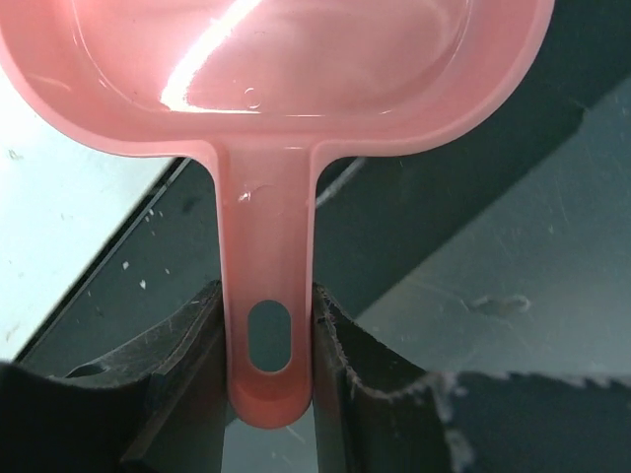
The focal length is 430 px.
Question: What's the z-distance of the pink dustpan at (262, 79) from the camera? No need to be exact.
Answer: Approx. 13 cm.

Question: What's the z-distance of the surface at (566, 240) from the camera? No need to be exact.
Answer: Approx. 25 cm.

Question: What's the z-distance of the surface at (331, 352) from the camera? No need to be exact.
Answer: Approx. 9 cm.

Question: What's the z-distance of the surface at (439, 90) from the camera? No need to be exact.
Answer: Approx. 13 cm.

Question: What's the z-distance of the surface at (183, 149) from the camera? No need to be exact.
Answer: Approx. 10 cm.

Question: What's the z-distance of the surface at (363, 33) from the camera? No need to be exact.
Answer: Approx. 13 cm.

